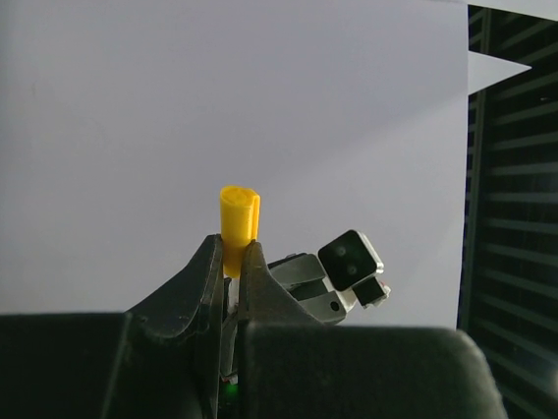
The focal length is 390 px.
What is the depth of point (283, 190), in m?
0.76
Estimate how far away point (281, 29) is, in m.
0.77
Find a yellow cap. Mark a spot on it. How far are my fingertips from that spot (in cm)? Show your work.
Where the fingertips would meet: pixel (229, 249), depth: about 14.9 cm
Yellow cap: pixel (240, 203), depth: about 12.6 cm
Ahead = object depth - fingertip depth = 12.6 - 14.9 = -2.3 cm
Right of the fingertips: about 0.4 cm
Down from the fingertips: about -1.8 cm
Straight-line distance = sqrt(ahead^2 + right^2 + down^2) = sqrt((-2.3)^2 + 0.4^2 + (-1.8)^2) = 2.9 cm
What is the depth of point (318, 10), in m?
0.77
